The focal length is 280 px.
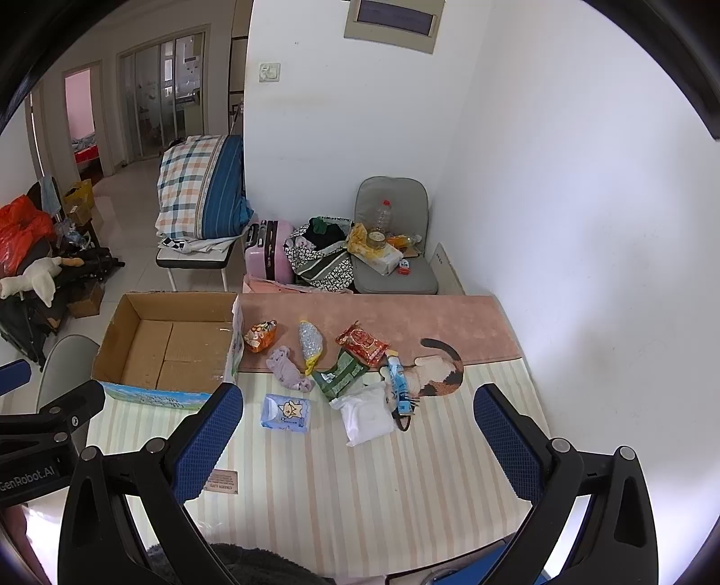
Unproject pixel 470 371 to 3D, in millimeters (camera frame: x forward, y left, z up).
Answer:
(668, -296, -175)

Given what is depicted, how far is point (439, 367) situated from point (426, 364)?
3.5 centimetres

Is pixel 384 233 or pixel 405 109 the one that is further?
pixel 384 233

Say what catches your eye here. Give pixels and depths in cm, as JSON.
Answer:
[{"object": "green packet", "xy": [340, 370], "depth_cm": 58.7}, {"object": "purple sock", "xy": [289, 368], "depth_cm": 56.8}, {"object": "white cloth", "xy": [364, 413], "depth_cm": 51.5}, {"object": "blue tissue pack", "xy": [286, 413], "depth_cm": 51.5}]

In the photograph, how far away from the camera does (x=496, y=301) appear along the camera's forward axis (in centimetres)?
86.0

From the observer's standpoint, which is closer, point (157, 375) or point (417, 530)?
point (417, 530)

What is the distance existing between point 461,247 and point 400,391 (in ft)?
2.508

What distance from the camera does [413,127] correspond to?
1.054 m

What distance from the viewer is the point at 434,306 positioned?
804 millimetres

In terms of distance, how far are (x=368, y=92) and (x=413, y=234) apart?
0.754 metres

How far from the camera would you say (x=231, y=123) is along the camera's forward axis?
2.943m

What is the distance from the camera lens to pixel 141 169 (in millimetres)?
2733

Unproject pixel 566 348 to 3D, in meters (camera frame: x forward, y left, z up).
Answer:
(0.550, -0.531, -0.112)

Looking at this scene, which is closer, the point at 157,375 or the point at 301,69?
the point at 157,375

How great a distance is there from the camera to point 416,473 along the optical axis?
1.597 feet

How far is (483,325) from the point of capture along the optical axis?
2.568ft

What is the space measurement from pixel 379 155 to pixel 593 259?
1.021 metres

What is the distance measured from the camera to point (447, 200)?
3.946 feet
